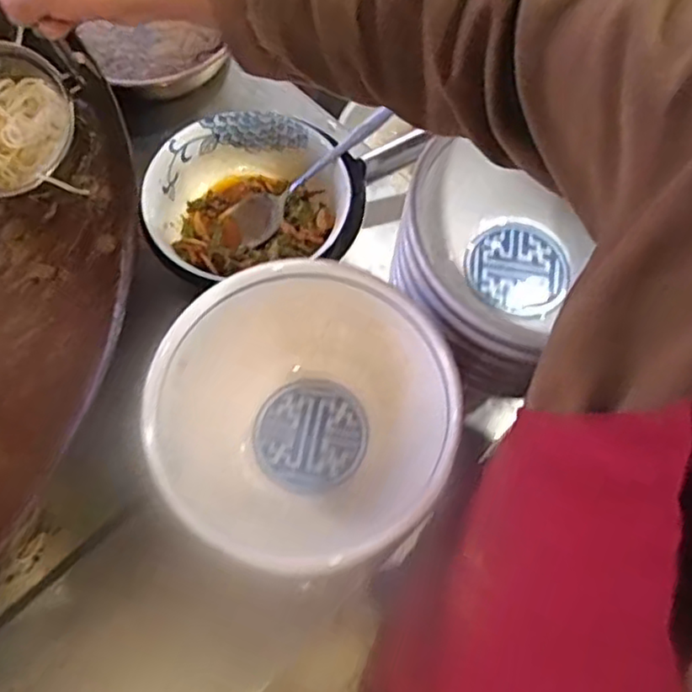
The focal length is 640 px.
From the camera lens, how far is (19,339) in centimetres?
56.9

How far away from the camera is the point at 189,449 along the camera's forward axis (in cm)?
44.2

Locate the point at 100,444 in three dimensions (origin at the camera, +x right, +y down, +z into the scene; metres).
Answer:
(-0.213, 0.086, 0.555)

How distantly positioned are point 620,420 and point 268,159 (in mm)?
530

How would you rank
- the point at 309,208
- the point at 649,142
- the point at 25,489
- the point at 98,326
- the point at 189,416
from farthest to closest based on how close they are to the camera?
the point at 309,208 → the point at 98,326 → the point at 25,489 → the point at 189,416 → the point at 649,142

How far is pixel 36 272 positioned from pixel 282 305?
10.72 inches

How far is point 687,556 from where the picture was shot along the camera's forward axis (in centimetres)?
20.2

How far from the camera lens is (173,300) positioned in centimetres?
58.7

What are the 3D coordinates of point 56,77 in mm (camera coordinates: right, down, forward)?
(-262, -243, 580)

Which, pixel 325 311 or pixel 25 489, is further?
pixel 25 489

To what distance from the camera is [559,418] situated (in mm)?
292

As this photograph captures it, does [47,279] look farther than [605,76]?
Yes

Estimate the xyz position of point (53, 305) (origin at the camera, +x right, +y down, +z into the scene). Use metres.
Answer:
(-0.265, -0.037, 0.581)

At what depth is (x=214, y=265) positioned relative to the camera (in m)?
0.62

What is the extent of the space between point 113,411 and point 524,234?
385 millimetres

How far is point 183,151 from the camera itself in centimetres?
64.8

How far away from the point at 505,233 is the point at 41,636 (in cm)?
48.6

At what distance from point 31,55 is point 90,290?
0.21 meters

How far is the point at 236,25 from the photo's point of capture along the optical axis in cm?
38.1

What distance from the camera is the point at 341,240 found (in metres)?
0.61

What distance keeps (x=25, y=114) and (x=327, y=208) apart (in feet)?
1.00

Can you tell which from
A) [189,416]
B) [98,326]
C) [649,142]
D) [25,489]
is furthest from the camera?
[98,326]

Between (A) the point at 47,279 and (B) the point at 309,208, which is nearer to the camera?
(A) the point at 47,279
